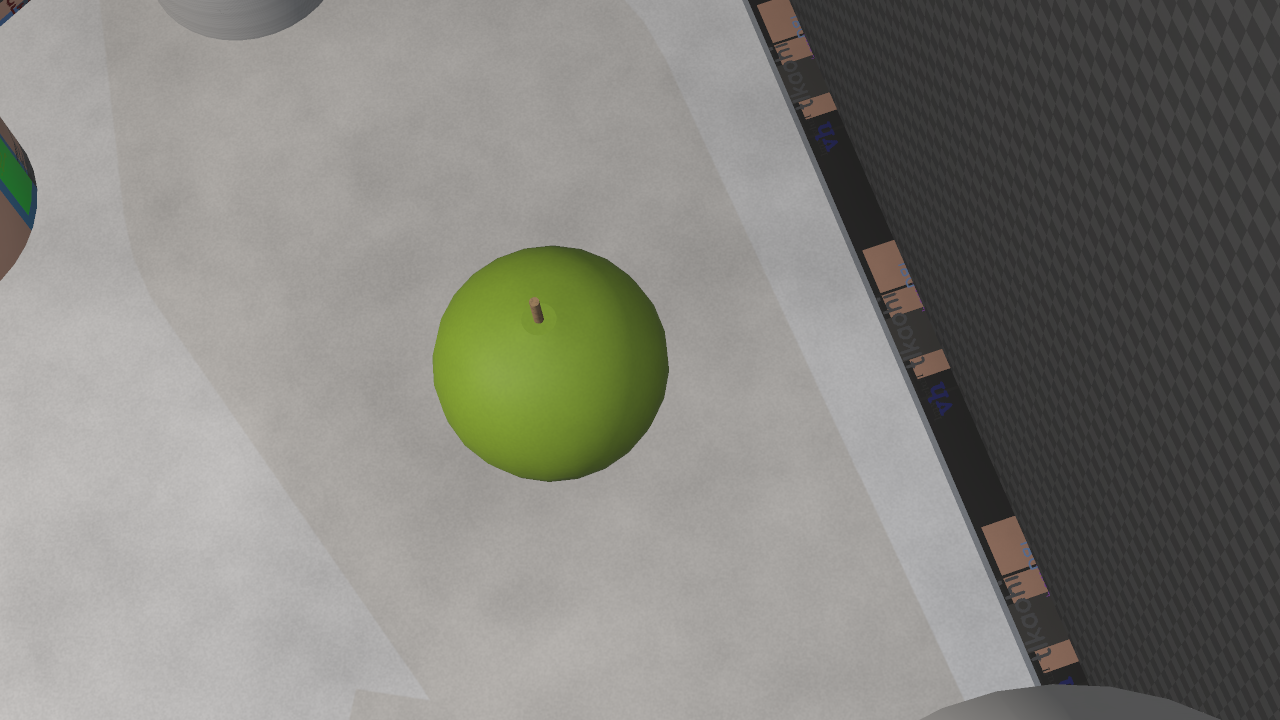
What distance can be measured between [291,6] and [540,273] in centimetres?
14.5

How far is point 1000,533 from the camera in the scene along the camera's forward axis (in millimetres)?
1303

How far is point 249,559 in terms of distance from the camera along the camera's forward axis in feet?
1.735

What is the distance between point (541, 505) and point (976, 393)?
0.809 meters

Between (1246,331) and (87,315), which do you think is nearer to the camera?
(87,315)

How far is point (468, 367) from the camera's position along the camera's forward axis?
492 mm

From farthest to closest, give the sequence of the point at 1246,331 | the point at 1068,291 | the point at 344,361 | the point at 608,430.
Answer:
1. the point at 1068,291
2. the point at 1246,331
3. the point at 344,361
4. the point at 608,430

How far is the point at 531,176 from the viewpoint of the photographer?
568 mm

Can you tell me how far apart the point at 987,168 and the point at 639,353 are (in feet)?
2.099

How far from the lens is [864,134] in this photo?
54.06 inches

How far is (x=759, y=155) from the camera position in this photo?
566 millimetres

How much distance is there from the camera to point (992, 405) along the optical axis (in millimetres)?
1268

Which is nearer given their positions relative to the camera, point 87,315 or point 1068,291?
point 87,315

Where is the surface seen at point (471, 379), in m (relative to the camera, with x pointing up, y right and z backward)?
(-0.005, -0.042, -0.492)

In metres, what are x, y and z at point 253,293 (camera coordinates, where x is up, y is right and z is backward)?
(0.019, -0.108, -0.559)

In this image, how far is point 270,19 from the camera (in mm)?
586

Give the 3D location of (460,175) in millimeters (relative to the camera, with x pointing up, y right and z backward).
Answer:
(53, -51, -570)

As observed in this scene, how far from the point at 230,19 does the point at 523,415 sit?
0.567ft

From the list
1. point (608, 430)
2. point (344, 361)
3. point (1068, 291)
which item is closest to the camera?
point (608, 430)

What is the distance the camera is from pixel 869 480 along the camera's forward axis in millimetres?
526

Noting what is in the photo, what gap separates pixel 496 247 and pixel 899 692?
0.167 m

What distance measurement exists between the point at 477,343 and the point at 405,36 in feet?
0.451
